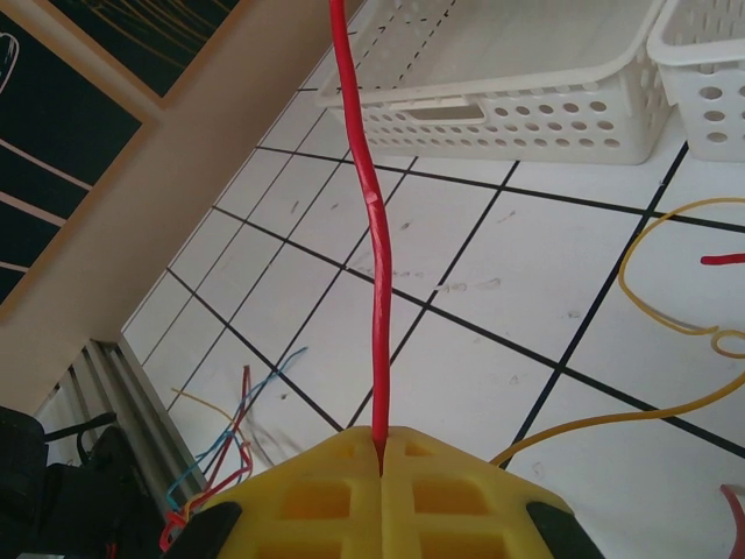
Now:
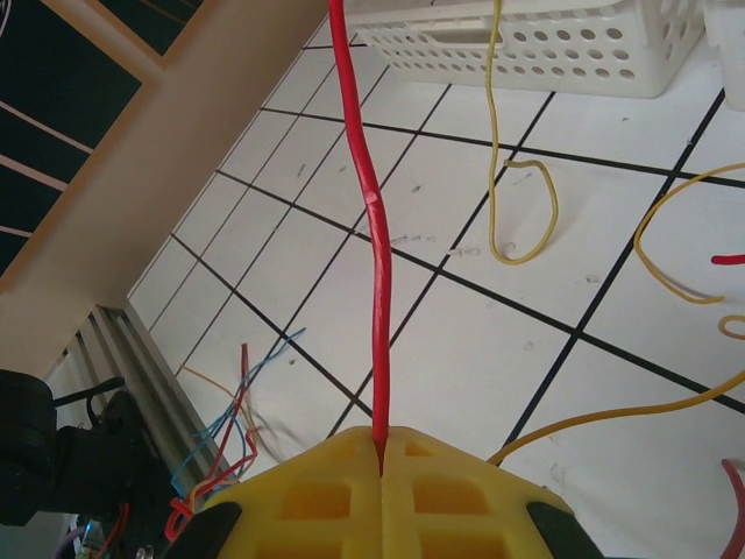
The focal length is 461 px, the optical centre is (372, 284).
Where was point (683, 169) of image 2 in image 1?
[657, 209]
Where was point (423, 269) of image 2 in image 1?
[412, 304]
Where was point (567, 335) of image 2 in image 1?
[551, 370]
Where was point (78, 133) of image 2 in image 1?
[78, 170]
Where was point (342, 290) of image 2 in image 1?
[334, 325]
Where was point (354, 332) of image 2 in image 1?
[345, 366]
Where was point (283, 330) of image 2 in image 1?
[275, 364]
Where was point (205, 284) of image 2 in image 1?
[199, 318]
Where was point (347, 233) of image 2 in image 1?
[338, 269]
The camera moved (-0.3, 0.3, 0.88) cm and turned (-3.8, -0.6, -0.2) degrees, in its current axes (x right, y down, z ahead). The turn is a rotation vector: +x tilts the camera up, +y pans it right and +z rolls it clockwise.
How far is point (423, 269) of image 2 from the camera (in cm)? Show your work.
Match in image 1: (412, 304)
Lens distortion: small
Without the rotation = (412, 304) rotated by (3.8, 0.6, 0.2) degrees = (417, 274)
Parallax in x = 417 - 423 = -6 px, too small to triangulate
Depth ≈ 31.3 cm
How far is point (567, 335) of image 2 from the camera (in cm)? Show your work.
Match in image 1: (551, 370)
Lens distortion: small
Without the rotation = (551, 370) rotated by (3.8, 0.6, 0.2) degrees = (554, 340)
Parallax in x = 554 - 567 = -13 px
Pixels from centre = 554 - 372 = 182 px
Depth = (focal length × move right - pixels from centre × move ahead) / parallax = (461 × (-0.3) - 182 × 0.88) / (-13) = (-138.3 - 160.16) / (-13) = -298.46 / (-13) = 23.0 cm
